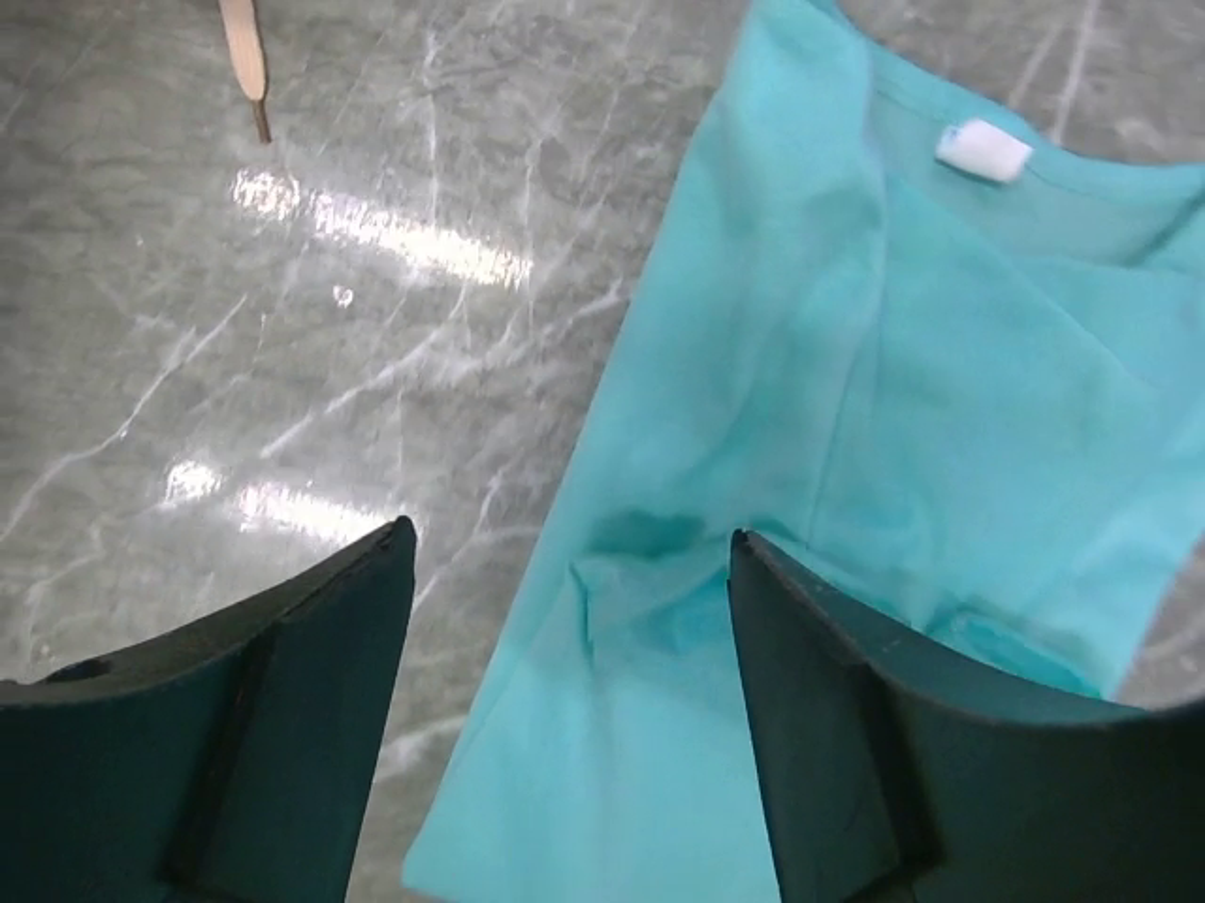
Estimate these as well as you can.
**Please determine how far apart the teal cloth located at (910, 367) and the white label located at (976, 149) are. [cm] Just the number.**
7.8

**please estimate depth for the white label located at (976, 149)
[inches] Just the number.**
10.0

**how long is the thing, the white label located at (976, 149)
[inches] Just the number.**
1.2

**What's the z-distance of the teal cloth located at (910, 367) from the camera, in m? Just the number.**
0.278

